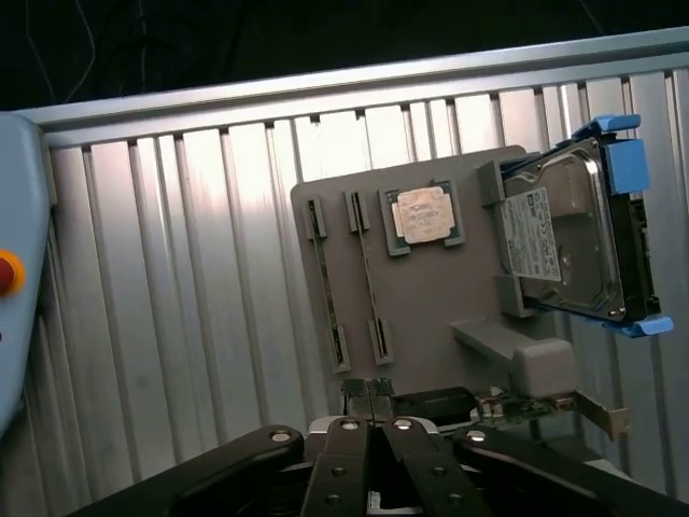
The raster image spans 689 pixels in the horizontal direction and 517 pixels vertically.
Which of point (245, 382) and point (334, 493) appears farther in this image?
point (245, 382)

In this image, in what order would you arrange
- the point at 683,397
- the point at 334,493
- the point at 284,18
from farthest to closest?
the point at 284,18
the point at 683,397
the point at 334,493

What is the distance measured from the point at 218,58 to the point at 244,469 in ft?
4.14

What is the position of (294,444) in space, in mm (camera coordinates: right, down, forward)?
(-11, 42, 99)

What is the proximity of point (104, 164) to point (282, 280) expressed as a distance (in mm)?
183

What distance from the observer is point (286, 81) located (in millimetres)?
365

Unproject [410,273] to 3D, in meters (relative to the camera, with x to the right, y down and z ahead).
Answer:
(0.058, 0.008, 0.363)

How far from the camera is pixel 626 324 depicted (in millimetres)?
227

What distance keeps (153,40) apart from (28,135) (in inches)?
40.14

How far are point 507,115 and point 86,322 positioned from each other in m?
0.41

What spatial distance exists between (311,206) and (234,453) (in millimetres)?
264

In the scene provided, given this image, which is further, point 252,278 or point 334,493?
point 252,278

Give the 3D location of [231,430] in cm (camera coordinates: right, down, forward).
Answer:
(-9.8, 14.6, 37.0)

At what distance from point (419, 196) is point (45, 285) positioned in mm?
329

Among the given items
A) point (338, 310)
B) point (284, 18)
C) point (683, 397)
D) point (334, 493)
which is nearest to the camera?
point (334, 493)

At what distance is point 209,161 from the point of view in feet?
1.20

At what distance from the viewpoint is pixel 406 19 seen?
1.17 m

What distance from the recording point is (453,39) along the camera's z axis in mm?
1181

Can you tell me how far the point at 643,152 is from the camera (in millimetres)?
216

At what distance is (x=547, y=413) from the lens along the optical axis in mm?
296

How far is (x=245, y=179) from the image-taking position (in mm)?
367

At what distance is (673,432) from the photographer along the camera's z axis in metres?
0.39
